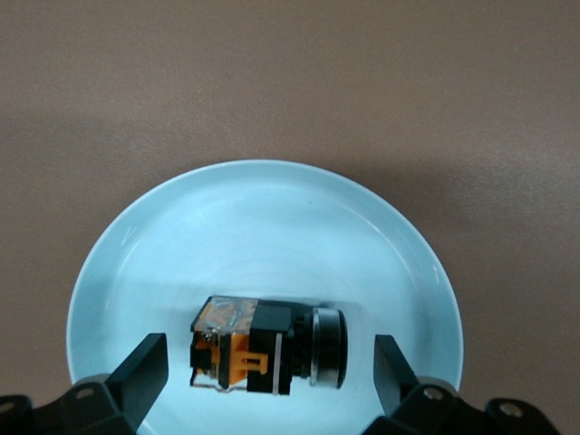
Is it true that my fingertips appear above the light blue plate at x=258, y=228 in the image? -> no
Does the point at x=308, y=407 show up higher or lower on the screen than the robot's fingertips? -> lower
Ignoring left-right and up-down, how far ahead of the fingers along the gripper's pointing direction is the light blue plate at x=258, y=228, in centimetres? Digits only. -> 0.9
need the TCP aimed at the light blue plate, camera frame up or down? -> up
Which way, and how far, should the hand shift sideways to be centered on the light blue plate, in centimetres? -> left by 0.6
